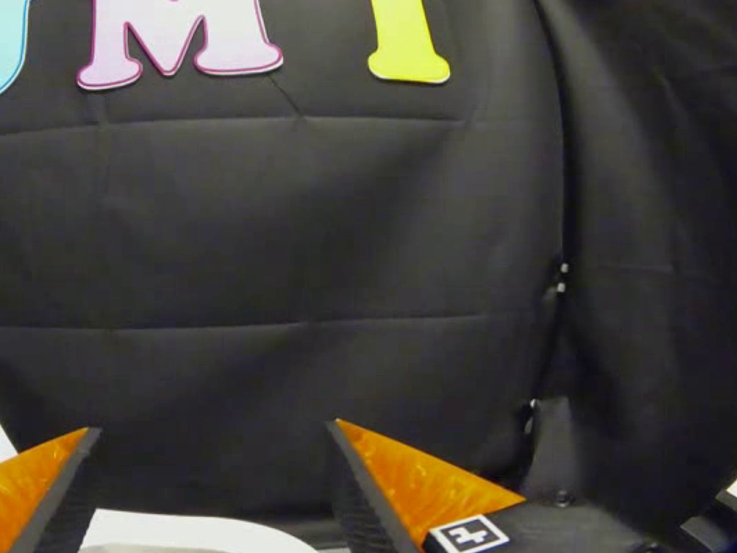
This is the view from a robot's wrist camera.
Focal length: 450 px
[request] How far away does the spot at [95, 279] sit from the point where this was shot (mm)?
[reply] The spot at [95, 279] sits about 639 mm away.
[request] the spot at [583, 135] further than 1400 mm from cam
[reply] No.
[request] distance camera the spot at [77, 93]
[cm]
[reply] The spot at [77, 93] sits about 59.1 cm away.
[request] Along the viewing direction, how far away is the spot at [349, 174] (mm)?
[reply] Estimated at 760 mm.
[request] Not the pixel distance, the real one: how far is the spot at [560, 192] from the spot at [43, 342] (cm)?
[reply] Close to 105.5 cm.
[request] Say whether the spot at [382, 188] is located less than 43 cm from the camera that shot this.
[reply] No.
